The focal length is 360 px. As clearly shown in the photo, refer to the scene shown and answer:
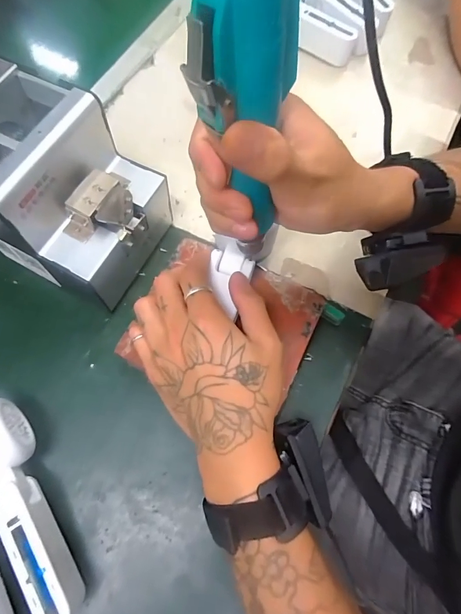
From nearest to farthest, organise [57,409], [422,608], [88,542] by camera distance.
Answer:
[88,542] < [57,409] < [422,608]

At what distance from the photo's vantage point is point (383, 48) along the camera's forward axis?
48.2 centimetres

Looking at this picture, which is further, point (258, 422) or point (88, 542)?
point (88, 542)

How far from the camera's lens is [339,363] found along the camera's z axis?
1.153ft

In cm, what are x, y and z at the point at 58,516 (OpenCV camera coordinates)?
(-14.3, 17.1, 29.4)

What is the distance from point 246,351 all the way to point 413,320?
0.359 meters

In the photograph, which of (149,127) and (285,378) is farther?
(149,127)

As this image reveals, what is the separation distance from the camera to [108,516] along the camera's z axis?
11.75 inches

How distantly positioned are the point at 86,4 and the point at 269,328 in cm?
129.5

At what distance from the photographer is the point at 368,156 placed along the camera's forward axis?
16.74 inches

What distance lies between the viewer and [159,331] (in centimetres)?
27.0

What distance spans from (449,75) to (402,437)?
451 mm

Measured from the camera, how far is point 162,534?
0.298m

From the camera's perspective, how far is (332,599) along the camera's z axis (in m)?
0.236

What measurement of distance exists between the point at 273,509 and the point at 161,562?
0.124m

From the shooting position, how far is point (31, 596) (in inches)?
9.64

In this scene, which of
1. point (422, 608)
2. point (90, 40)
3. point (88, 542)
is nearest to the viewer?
point (88, 542)

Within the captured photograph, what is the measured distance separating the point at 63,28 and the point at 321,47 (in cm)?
105.5

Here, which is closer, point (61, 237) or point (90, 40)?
point (61, 237)

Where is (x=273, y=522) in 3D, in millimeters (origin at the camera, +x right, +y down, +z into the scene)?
(24, 129, 232)

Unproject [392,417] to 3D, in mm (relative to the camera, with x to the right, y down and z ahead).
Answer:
(178, 122, 442)

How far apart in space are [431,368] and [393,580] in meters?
0.230

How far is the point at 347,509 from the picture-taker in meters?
0.433
